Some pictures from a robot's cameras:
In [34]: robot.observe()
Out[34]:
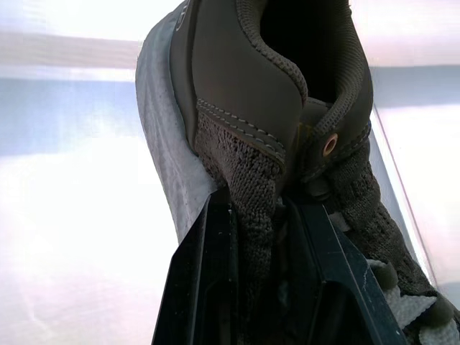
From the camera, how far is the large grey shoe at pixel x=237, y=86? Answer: ~7.5 cm
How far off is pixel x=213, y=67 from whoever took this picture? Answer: ~7.8 cm
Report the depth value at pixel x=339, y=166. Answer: ~9.0 cm
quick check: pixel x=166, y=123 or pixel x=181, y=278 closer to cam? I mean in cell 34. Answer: pixel x=181, y=278
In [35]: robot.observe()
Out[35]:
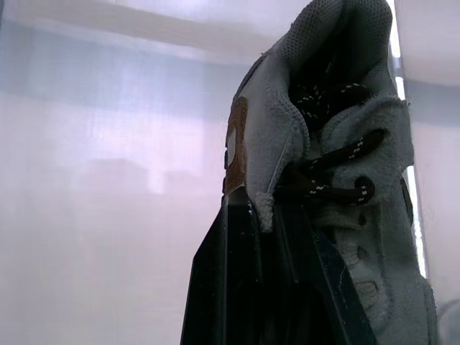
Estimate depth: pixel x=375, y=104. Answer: ~8.5 cm
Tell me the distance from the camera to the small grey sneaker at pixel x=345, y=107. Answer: ~9.2 cm
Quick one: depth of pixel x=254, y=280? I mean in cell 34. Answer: ~7.4 cm
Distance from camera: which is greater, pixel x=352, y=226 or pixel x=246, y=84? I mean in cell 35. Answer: pixel x=246, y=84
